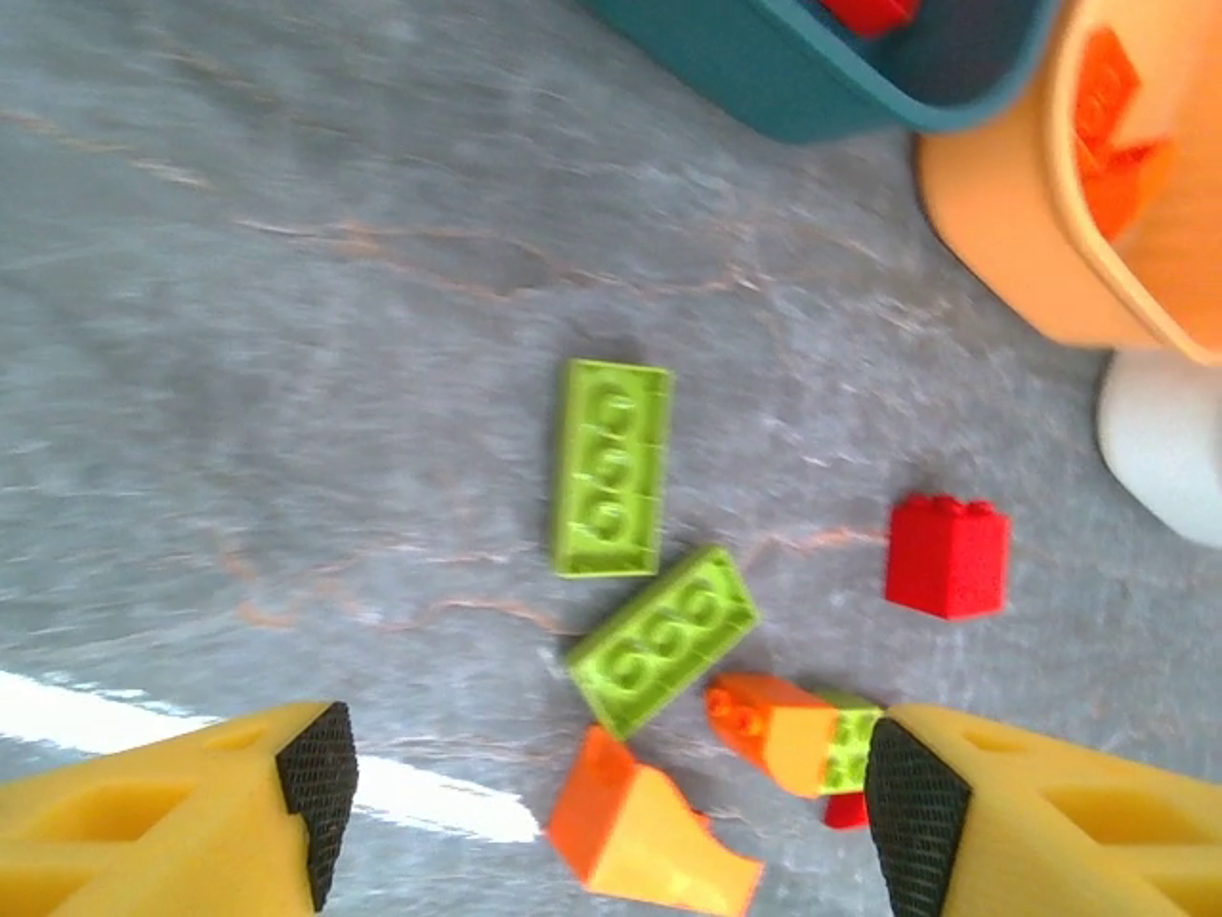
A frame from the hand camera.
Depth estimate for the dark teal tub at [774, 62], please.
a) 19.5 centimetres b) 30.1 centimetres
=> a
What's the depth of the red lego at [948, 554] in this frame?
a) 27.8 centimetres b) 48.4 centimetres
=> a
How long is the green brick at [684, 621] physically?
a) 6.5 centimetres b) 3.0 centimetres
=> a
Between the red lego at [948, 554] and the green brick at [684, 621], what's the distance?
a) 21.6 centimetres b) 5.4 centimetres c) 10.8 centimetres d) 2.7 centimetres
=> c
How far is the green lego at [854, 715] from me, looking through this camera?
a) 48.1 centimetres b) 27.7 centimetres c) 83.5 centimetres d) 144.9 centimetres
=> b
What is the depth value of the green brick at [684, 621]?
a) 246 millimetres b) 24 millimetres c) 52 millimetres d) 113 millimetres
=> a
